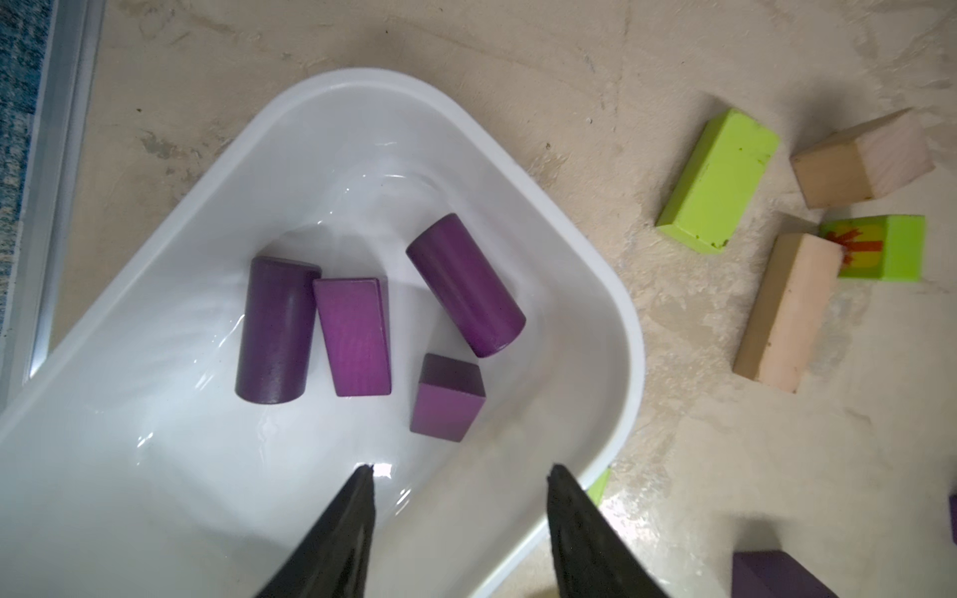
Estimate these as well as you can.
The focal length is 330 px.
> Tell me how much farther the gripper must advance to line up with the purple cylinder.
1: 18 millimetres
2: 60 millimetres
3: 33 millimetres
2
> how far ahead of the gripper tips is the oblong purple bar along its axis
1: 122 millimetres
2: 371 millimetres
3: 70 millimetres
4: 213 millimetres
3
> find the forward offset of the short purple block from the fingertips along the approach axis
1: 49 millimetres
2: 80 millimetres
1
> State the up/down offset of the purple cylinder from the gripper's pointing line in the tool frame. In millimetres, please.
Up by 7 millimetres.
